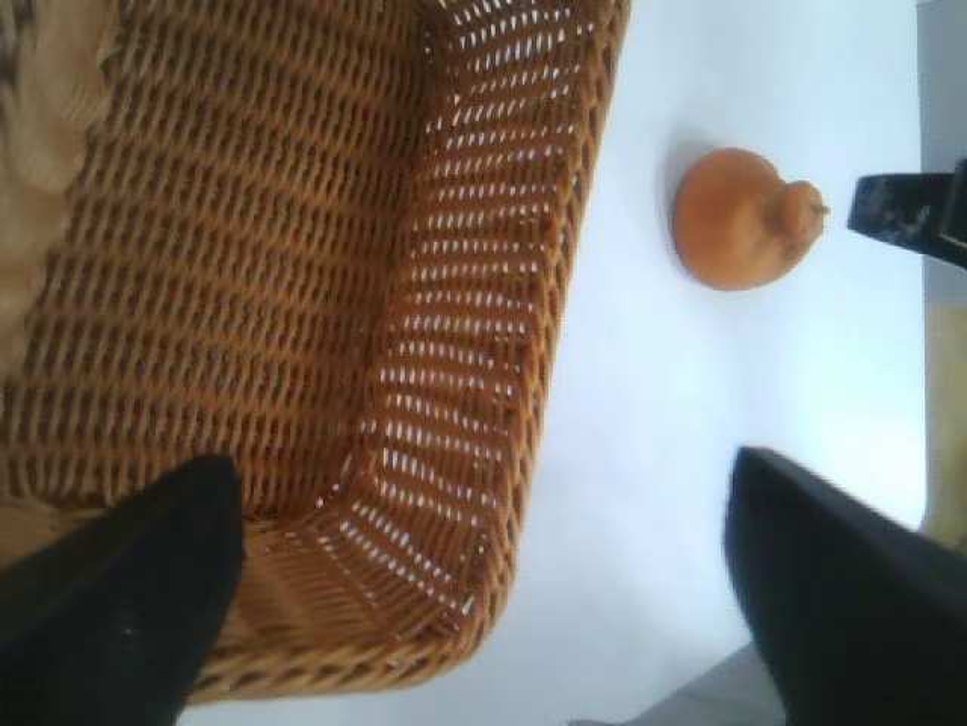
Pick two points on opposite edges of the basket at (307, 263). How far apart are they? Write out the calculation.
True size ≈ 17.5 cm
Opposite edges: (14, 350), (552, 350)
Apparent size = 552 - 14 = 538 px
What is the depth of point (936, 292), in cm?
66.4
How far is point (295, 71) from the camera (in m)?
0.299
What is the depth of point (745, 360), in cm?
51.2
